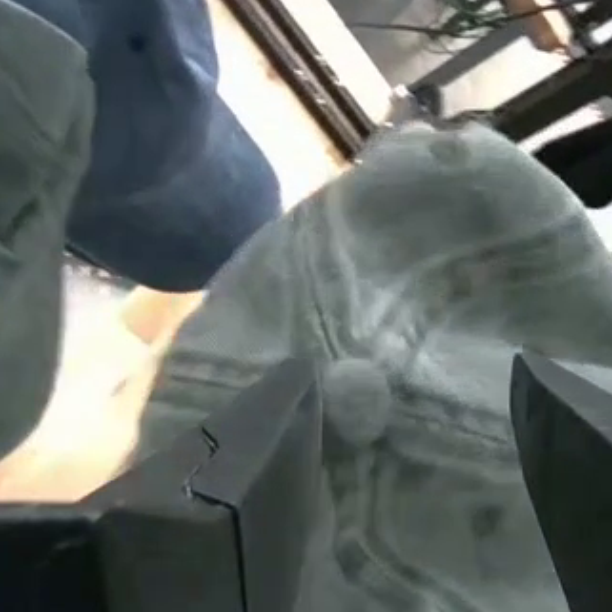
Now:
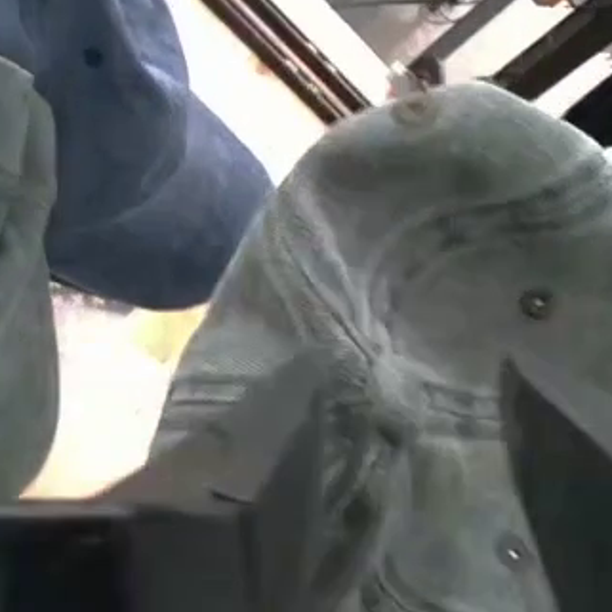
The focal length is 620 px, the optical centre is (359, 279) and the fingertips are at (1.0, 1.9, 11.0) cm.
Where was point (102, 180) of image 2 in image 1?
[127, 159]
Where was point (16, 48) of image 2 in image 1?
[70, 26]
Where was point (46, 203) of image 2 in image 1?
[77, 173]
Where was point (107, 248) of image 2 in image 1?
[121, 225]
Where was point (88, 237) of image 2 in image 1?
[106, 212]
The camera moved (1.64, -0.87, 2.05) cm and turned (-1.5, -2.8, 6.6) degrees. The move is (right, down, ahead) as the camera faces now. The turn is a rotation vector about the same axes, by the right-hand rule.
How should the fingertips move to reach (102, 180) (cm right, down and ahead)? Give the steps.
Same point in image 1: (127, 159)
Lens distortion: small
Corrected for the turn = (127, 159) rotated by (1.5, 2.8, -6.6) degrees = (147, 170)
Parallax in x = 147 - 102 = 45 px
Pixels from centre = 147 - 359 = -212 px
Depth = (focal length × move right - pixels from centre × move ahead) / parallax = (620 × 1.64 - (-212) × 2.05) / 45 = (1016.8 - (-434.6)) / 45 = 1451.4 / 45 = 32.3 cm
Right of the camera = (x - centre x) × depth / focal length = (102 - 359) × 32.3 / 620 = -13.4 cm
Down from the camera = (y - centre y) × depth / focal length = (180 - 279) × 32.3 / 620 = -5.2 cm
From the fingertips = (right, down, depth) - fingertips = (-13.4, -5.2, 32.3) - (1.0, 1.9, 11.0) = (-14.4, -7.1, 21.3) cm
Between the fingers? no
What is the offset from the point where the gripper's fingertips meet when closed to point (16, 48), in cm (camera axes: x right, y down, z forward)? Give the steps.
Same point in image 1: (70, 26)
Lens distortion: small
Corrected for the turn = (70, 26) rotated by (1.5, 2.8, -6.6) degrees = (76, 46)
Parallax in x = 76 - 16 = 60 px
Pixels from centre = 76 - 359 = -283 px
Depth = (focal length × move right - pixels from centre × move ahead) / parallax = (620 × 1.64 - (-283) × 2.05) / 60 = (1016.8 - (-580.15)) / 60 = 1596.95 / 60 = 26.6 cm
Right of the camera ≈ -14.9 cm
Down from the camera ≈ -10.1 cm
From the fingertips = (right, down, depth) - fingertips = (-14.9, -10.1, 26.6) - (1.0, 1.9, 11.0) = (-15.9, -12.0, 15.6) cm
Between the fingers? no
